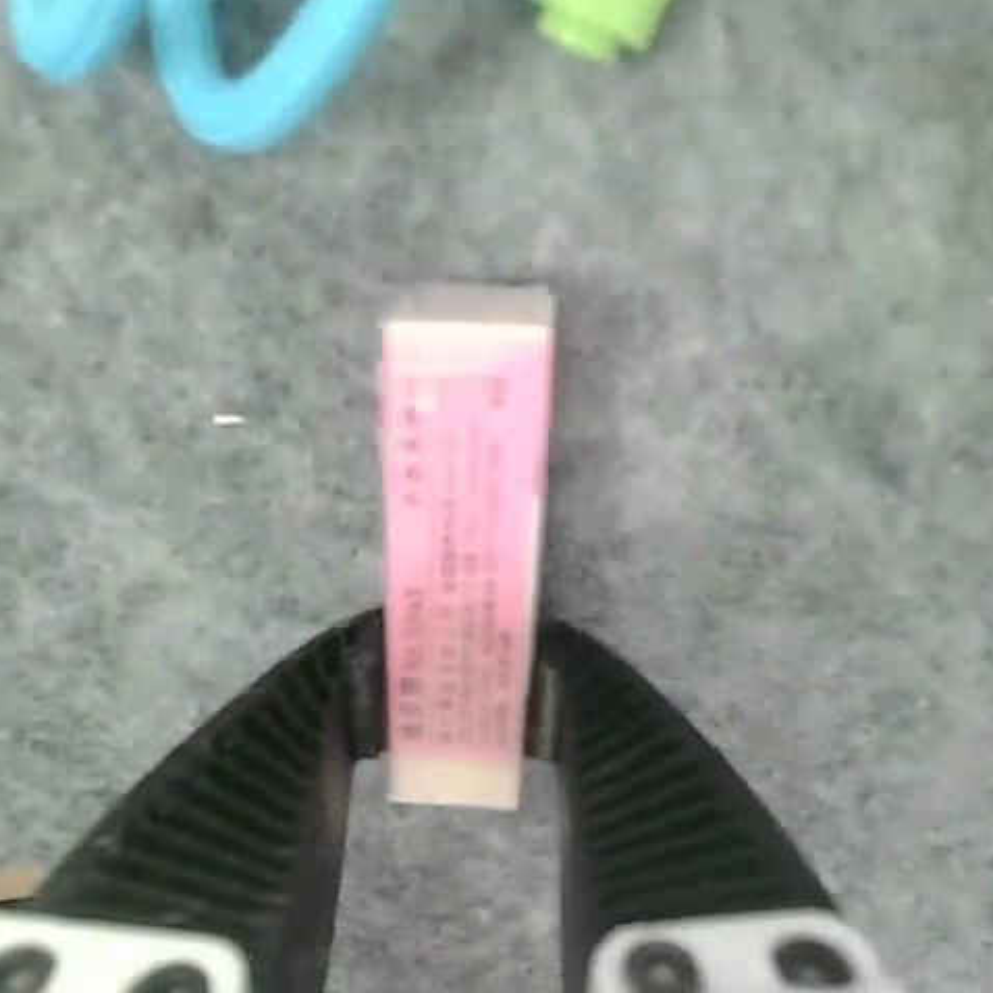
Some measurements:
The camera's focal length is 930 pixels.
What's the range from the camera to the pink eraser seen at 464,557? approx. 10.2 cm
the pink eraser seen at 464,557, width approx. 1.7 cm
